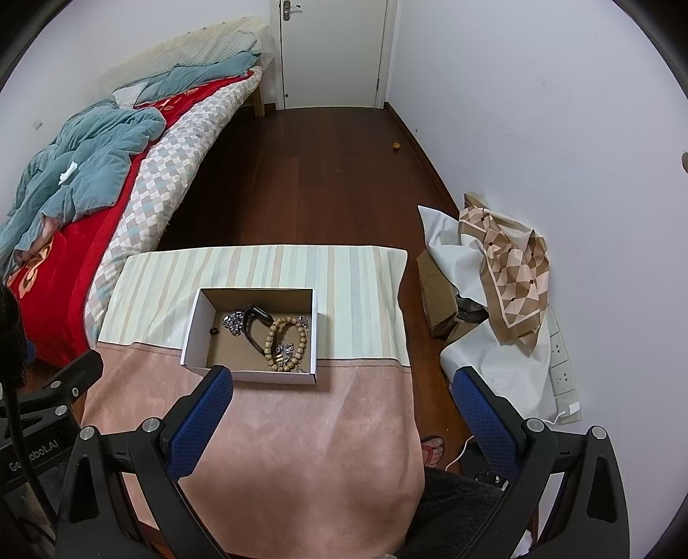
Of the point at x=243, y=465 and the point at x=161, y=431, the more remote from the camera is the point at x=243, y=465.
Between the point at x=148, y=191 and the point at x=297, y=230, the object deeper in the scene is the point at x=297, y=230.
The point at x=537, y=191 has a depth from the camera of 59.7 cm.
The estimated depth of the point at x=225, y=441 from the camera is 31.0 cm.
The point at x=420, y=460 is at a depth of 33.3 cm.
